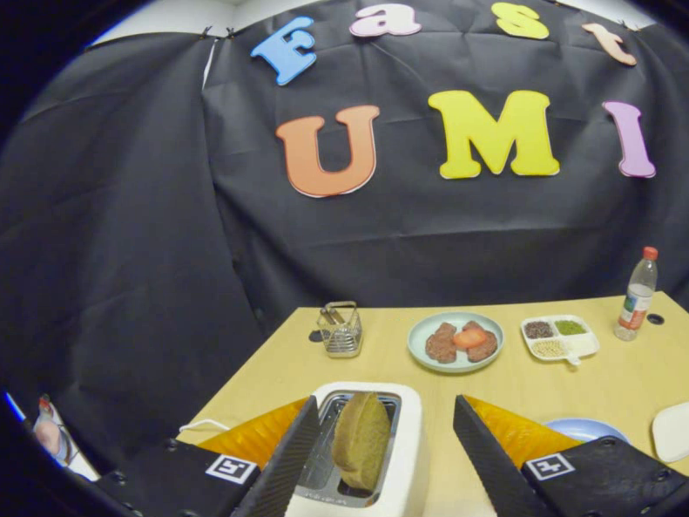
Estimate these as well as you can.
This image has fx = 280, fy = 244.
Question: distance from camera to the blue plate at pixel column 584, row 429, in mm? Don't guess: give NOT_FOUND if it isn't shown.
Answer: 199

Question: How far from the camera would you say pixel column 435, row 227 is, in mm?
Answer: 755

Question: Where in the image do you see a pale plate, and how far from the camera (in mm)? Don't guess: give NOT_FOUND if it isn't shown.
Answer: column 455, row 343, 510 millimetres

